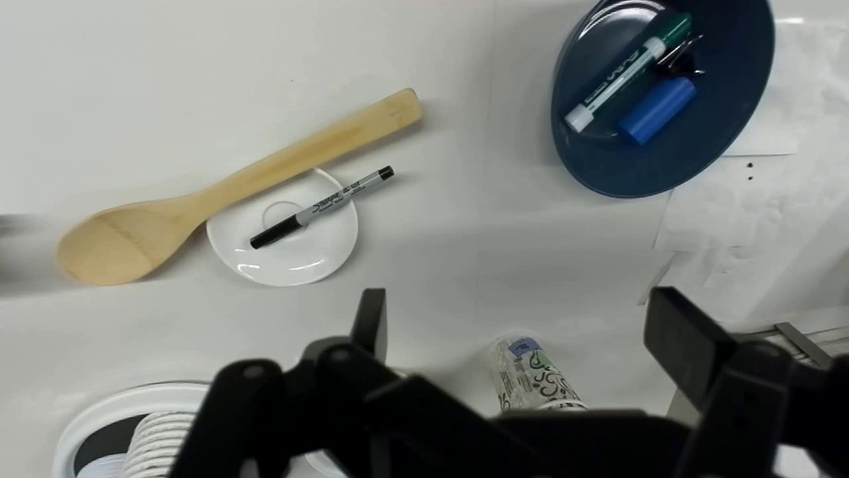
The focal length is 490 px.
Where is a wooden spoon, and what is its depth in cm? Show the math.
Pixel: (132, 232)
Opposite edges: (61, 269), (376, 142)
Size in the image = √((376 - 61)² + (269 - 142)²) = 340 px
Real size ≈ 26.7 cm
Distance from the camera = focal length × real size / size in the image = 490 × 26.7 / 340 = 38.5 cm
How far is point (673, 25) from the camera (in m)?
0.383
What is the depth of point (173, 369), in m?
0.485
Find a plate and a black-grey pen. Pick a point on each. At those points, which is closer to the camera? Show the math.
Plate: at (326, 248), depth ≈ 43.6 cm
Black-grey pen: at (326, 206), depth ≈ 39.4 cm
Comparison: 39.4 < 43.6
Answer: black-grey pen
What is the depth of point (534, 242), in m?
0.490
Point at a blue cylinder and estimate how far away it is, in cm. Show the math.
Pixel: (658, 109)
Opposite edges: (645, 96), (669, 120)
Size in the image = √((669 - 645)² + (120 - 96)²) = 34 px
Real size ≈ 2.9 cm
Distance from the camera = focal length × real size / size in the image = 490 × 2.9 / 34 = 41.8 cm
